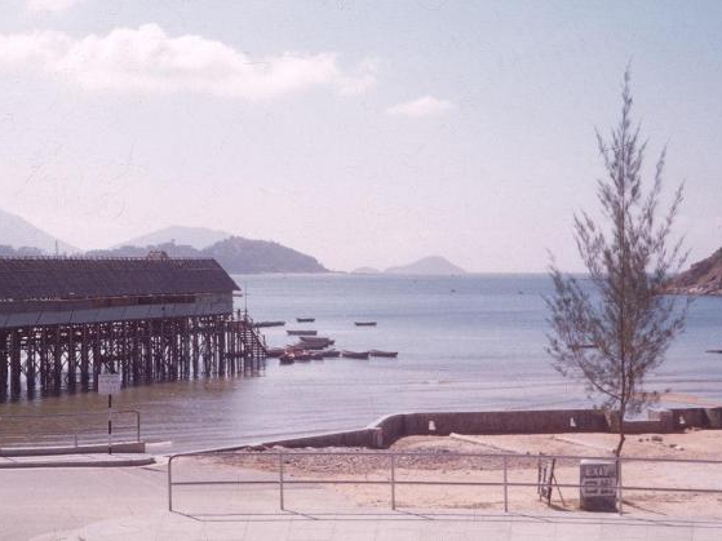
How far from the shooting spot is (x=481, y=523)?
11.6 metres

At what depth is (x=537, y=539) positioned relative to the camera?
10.9 metres

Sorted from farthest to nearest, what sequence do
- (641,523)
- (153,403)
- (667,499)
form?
1. (153,403)
2. (667,499)
3. (641,523)

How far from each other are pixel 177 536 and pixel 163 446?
1242cm

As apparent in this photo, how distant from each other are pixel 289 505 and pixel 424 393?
37473 mm

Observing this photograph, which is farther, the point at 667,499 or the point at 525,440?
the point at 525,440

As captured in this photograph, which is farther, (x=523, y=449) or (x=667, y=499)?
(x=523, y=449)

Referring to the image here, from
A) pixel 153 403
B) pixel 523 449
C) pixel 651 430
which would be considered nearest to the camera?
pixel 523 449

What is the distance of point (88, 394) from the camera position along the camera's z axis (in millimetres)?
44784

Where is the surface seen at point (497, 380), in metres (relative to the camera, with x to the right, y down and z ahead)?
(8.13, 6.52, 57.13)

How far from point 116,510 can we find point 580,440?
18.0 meters

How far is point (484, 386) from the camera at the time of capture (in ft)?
175

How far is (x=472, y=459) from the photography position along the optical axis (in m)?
22.7

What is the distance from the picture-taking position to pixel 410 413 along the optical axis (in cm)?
3109

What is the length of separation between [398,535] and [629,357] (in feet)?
21.3

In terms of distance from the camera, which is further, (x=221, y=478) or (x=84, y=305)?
(x=84, y=305)

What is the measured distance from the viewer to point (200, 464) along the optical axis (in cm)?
1758

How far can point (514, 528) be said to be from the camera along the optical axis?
11.4m

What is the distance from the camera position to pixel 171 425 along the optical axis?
117 ft

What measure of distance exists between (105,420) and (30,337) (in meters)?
12.0

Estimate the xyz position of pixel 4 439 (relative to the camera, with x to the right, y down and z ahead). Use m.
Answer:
(-11.48, 5.45, 30.91)

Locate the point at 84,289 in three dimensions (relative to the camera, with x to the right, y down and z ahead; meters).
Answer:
(-13.19, 0.92, 45.81)

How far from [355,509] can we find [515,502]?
3.43m
